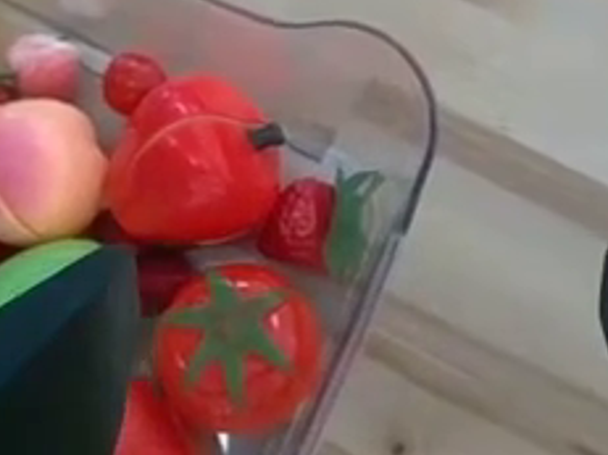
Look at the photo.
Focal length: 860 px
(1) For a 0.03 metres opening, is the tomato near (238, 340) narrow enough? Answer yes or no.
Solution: No
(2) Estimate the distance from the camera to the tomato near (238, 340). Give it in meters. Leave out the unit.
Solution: 0.267
